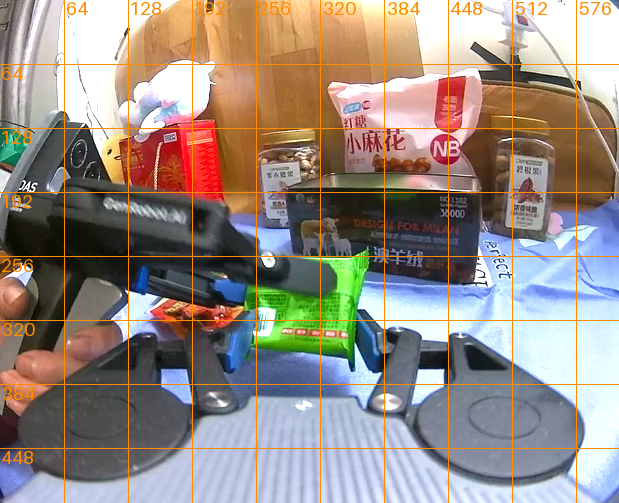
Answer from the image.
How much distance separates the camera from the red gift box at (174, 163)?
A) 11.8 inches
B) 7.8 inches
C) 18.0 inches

C) 18.0 inches

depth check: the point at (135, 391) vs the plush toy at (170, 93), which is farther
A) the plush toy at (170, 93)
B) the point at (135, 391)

A) the plush toy at (170, 93)

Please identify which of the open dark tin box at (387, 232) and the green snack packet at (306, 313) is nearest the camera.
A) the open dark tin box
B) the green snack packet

B) the green snack packet

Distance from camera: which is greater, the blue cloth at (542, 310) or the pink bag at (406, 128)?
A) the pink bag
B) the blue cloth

A) the pink bag

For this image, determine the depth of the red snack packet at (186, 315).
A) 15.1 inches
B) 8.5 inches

B) 8.5 inches

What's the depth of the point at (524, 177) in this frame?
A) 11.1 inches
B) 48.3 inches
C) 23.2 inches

A) 11.1 inches

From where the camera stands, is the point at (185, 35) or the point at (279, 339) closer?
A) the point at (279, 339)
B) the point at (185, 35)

A) the point at (279, 339)

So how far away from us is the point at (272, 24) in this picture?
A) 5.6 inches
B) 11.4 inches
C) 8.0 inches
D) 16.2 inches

D) 16.2 inches

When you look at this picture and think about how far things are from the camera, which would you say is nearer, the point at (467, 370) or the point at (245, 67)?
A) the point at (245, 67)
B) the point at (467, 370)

B) the point at (467, 370)

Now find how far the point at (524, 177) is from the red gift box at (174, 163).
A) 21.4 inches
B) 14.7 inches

A) 21.4 inches

